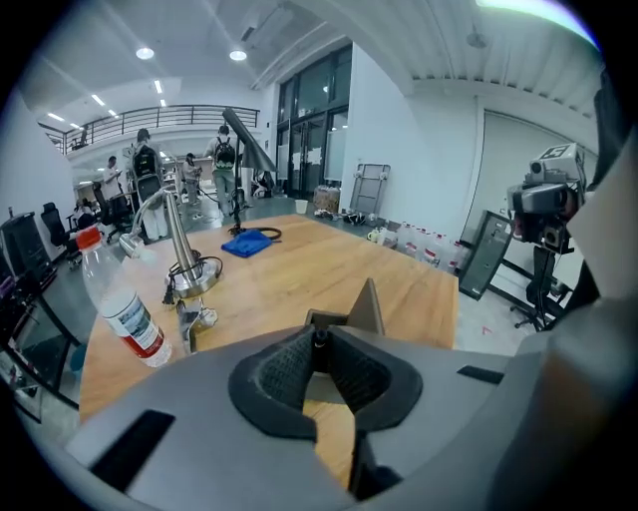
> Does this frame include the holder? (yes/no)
Yes
